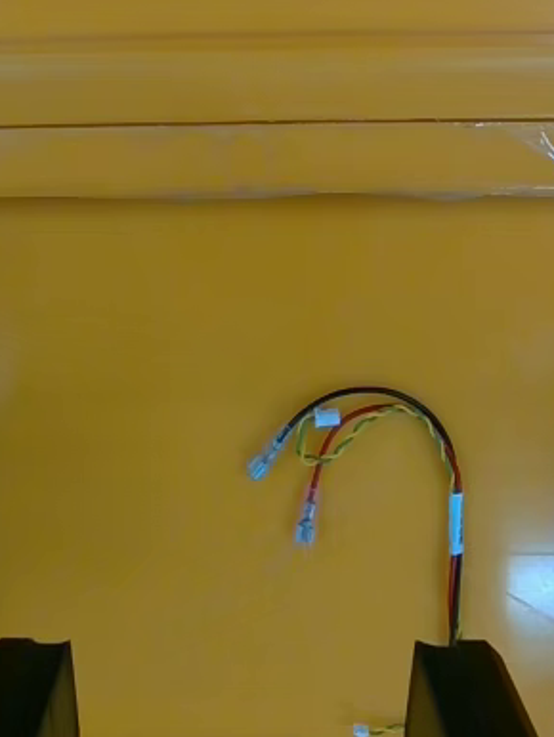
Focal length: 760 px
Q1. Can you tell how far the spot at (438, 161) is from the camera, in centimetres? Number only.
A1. 16.1

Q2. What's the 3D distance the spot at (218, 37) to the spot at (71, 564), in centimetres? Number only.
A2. 19.1

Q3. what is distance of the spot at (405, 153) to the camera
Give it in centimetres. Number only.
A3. 16.0

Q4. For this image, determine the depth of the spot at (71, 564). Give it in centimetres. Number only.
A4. 28.1

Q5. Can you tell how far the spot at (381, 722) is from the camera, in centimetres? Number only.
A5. 31.1

